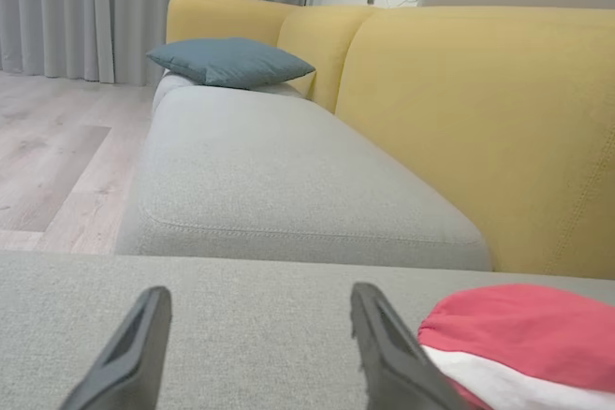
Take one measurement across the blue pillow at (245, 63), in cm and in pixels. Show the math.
True span ≈ 57.1 cm
Edge pixels: (156, 63), (307, 63)
Apparent span = 307 - 156 = 151 px
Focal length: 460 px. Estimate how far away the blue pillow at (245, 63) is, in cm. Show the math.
Distance = focal length × true span / apparent span = 460 × 57.1 / 151 = 173.9 cm
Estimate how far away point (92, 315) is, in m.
0.34
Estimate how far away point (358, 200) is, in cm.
69.6
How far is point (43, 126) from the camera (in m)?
2.11
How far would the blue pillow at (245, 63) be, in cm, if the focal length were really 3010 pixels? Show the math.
Distance = focal length × true span / apparent span = 3010 × 57.1 / 151 = 1138.2 cm
